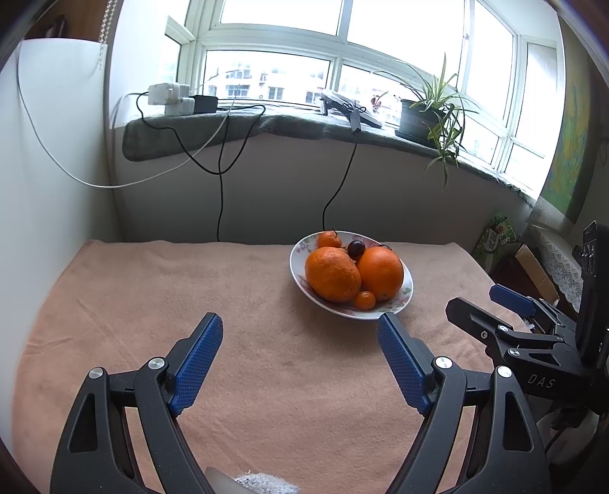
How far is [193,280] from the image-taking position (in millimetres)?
293

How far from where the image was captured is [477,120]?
1.185m

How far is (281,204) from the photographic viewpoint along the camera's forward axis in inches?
19.60

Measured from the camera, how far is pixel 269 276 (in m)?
0.326

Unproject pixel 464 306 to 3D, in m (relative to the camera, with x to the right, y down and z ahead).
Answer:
(0.110, 0.036, 0.126)

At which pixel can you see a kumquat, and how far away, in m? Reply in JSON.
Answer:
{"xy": [364, 299], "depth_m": 0.270}

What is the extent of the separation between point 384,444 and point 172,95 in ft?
2.030

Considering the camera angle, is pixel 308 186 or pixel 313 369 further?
pixel 308 186

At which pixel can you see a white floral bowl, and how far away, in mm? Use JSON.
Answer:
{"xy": [407, 295], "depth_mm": 289}

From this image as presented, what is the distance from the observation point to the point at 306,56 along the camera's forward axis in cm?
87.9

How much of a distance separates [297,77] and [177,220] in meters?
1.001

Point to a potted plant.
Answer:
(426, 114)

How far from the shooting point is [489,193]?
0.605 metres

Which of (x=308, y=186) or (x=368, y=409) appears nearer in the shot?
(x=368, y=409)

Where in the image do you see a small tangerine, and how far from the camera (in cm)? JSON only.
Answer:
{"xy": [329, 239], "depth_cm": 33.6}

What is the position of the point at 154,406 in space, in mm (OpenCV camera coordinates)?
(-43, 46, 48)

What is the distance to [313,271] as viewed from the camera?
266 millimetres

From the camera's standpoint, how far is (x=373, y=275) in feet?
0.922

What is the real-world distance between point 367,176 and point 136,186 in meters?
0.521

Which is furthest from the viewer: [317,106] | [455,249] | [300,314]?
[317,106]

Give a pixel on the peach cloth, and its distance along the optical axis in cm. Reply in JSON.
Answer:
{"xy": [228, 296], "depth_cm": 28.5}

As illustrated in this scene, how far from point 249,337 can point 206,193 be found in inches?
12.89
